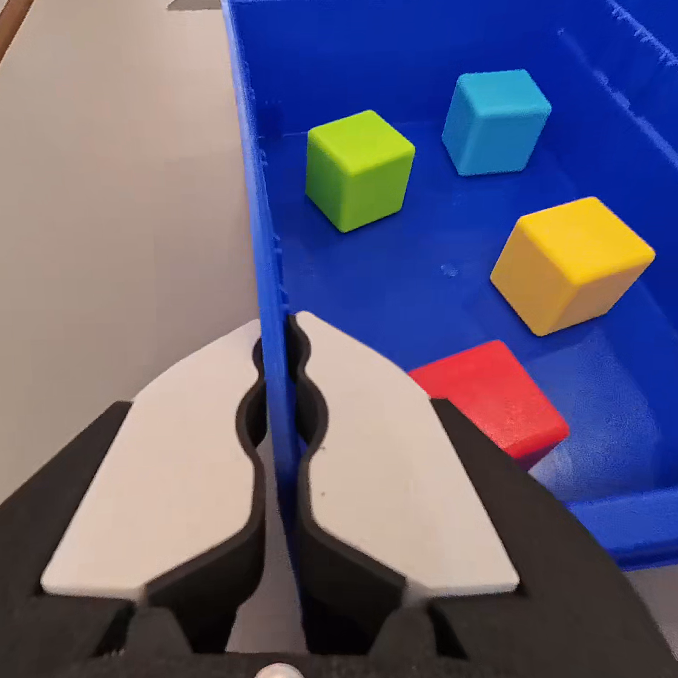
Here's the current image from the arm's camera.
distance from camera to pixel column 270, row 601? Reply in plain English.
Its depth is about 0.169 m.

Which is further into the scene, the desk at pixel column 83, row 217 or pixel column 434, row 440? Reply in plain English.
I think the desk at pixel column 83, row 217.

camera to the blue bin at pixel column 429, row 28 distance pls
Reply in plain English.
Maybe 0.294 m.

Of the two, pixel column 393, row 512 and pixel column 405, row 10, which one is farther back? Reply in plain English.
I'd go with pixel column 405, row 10.

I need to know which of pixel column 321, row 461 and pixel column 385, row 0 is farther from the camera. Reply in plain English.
Pixel column 385, row 0 is more distant.

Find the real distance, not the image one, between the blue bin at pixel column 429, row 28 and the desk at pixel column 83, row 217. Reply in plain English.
Somewhere around 0.227 m.

